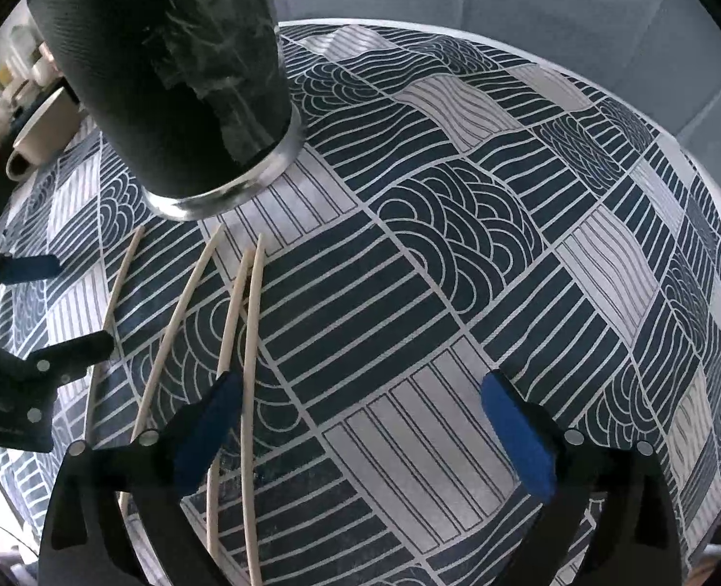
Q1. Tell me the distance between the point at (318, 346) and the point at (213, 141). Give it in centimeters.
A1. I get 10.3 centimeters.

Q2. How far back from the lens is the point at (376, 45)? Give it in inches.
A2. The depth is 8.2 inches.

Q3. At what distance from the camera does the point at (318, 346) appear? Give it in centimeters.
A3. About 12.0 centimeters.

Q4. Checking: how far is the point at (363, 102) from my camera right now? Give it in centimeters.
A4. I'd estimate 17.2 centimeters.

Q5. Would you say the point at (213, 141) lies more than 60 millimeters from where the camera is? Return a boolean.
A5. True

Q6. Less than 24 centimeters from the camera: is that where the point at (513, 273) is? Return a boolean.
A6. True

